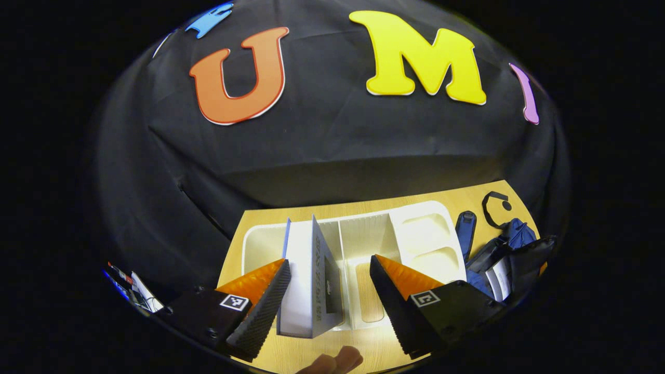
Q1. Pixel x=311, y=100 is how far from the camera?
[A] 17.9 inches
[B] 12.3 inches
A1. [B] 12.3 inches

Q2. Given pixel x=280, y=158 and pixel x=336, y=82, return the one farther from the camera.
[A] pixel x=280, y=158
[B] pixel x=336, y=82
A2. [A] pixel x=280, y=158

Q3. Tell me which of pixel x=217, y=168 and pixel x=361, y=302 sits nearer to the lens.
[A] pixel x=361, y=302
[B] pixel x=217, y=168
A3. [A] pixel x=361, y=302

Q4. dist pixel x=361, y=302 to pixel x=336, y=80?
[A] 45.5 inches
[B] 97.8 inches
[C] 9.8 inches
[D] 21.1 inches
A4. [D] 21.1 inches

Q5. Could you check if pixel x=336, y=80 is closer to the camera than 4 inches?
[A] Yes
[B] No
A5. [B] No

